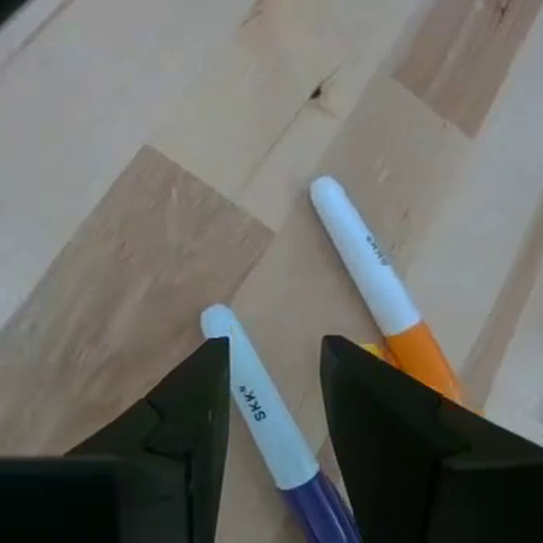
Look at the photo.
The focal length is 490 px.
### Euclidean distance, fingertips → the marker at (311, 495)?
1.7 in.

